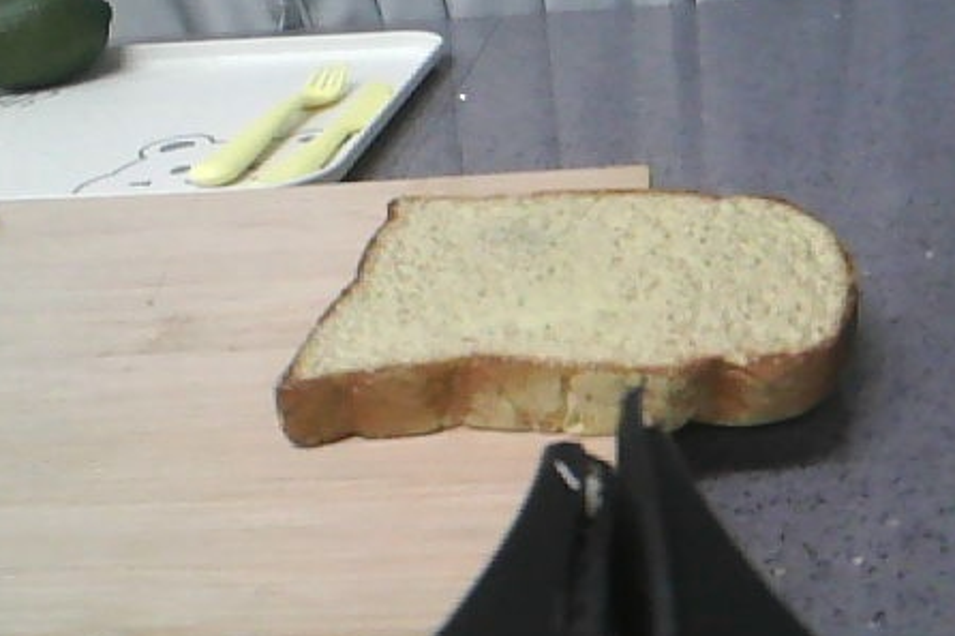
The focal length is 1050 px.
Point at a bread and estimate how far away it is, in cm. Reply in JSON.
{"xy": [491, 313], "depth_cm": 27.3}
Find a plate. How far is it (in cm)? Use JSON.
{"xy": [118, 131], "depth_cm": 55.4}
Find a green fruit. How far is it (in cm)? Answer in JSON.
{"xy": [33, 31], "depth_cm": 62.3}
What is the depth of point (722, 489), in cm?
25.5
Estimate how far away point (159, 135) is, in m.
0.545
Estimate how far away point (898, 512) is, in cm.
24.1
